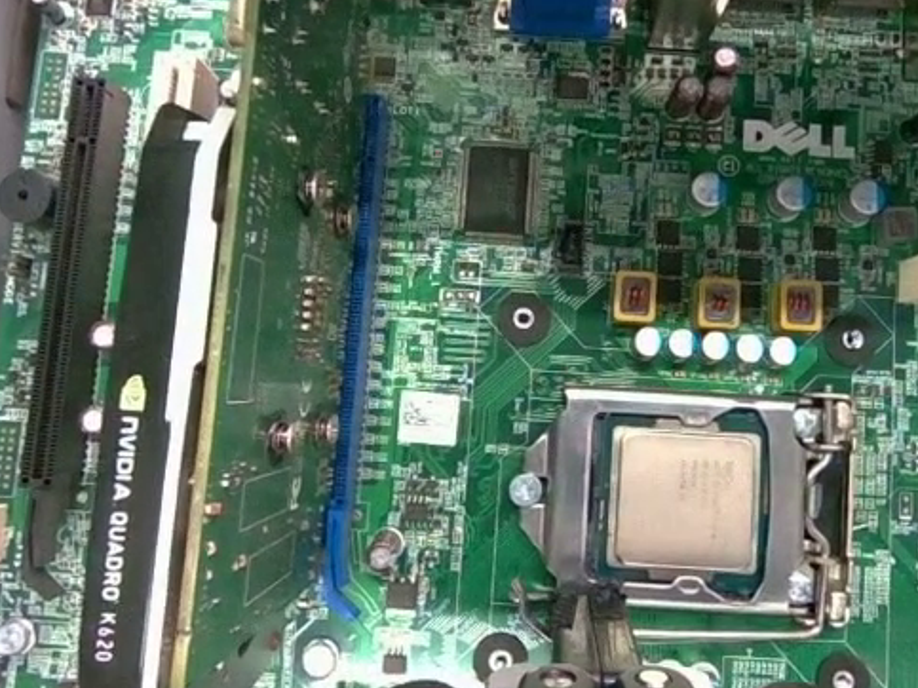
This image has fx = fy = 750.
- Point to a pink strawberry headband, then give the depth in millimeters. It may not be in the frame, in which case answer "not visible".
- not visible
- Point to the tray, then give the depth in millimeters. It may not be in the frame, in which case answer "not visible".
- not visible
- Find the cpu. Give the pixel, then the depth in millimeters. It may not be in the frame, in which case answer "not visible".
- column 688, row 498, 161 millimeters
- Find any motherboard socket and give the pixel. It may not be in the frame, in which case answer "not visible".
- column 823, row 502
